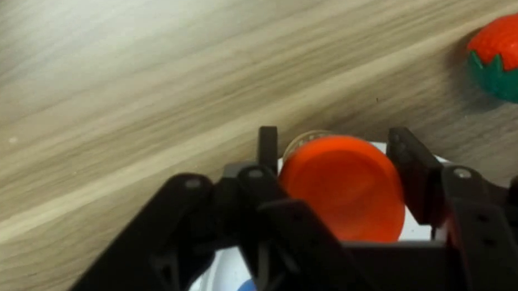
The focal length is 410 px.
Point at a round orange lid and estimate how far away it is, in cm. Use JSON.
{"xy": [344, 193], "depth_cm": 15.3}
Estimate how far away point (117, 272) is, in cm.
8.4
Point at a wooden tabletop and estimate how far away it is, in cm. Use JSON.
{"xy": [126, 76], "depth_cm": 23.7}
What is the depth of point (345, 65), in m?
0.23
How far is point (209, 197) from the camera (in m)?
0.12
